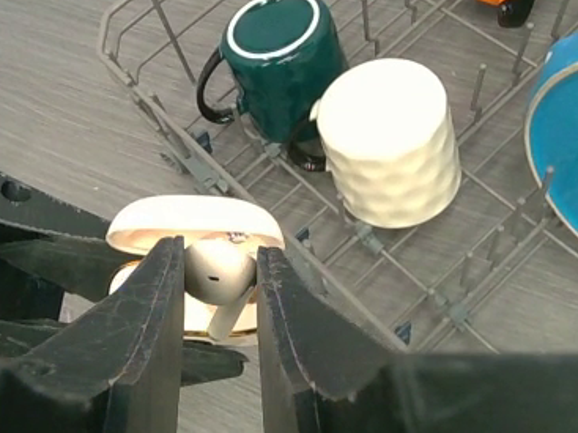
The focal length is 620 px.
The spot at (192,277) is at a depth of 14.5 cm.
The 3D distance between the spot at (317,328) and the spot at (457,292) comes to 39.1 cm.
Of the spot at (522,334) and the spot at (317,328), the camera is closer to the spot at (317,328).
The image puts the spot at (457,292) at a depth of 46.6 cm.
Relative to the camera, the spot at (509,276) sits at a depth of 46.6 cm.
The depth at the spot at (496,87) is 51.4 cm.
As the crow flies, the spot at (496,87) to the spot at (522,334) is 19.8 cm.
